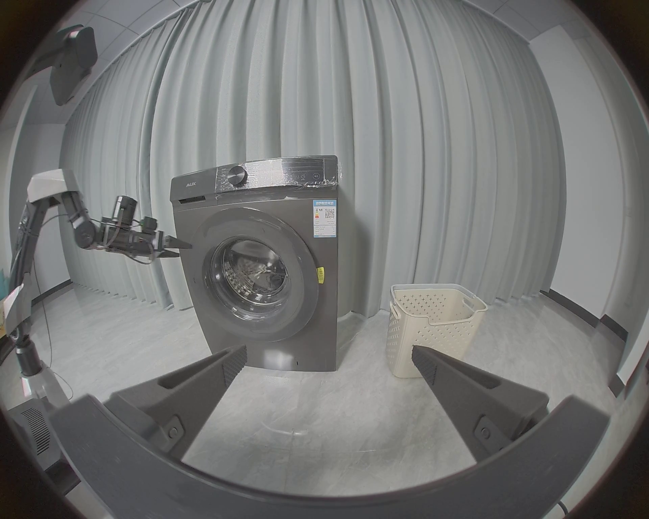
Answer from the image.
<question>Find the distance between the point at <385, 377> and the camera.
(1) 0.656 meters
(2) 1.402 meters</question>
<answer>(1) 0.656 meters</answer>
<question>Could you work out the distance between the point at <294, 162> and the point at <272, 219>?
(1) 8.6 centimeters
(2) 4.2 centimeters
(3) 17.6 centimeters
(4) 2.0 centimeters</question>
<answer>(3) 17.6 centimeters</answer>
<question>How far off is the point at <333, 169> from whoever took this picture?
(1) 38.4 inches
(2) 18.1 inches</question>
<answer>(2) 18.1 inches</answer>
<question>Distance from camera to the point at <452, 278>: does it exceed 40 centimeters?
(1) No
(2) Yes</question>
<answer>(2) Yes</answer>
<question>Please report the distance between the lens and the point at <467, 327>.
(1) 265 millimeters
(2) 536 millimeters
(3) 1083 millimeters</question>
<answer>(2) 536 millimeters</answer>
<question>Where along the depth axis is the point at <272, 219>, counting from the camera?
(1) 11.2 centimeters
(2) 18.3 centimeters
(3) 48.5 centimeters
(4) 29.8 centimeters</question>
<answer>(3) 48.5 centimeters</answer>
